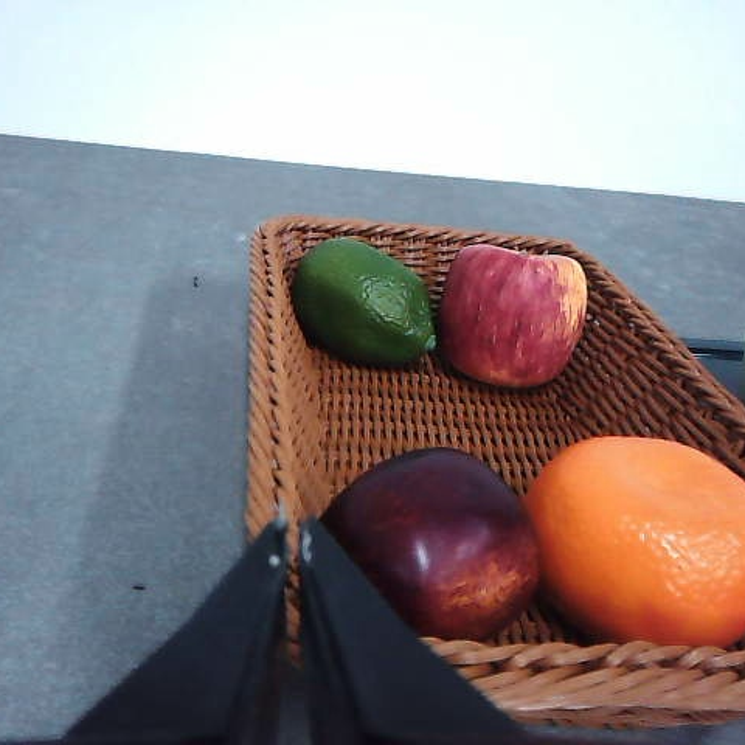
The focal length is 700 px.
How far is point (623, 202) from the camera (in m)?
0.721
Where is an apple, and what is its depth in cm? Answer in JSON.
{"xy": [512, 311], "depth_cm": 33.2}
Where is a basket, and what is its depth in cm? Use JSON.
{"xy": [329, 418], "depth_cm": 33.5}
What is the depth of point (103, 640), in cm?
23.6
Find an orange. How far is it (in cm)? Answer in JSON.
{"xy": [657, 542], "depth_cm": 20.8}
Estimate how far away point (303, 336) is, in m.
0.382
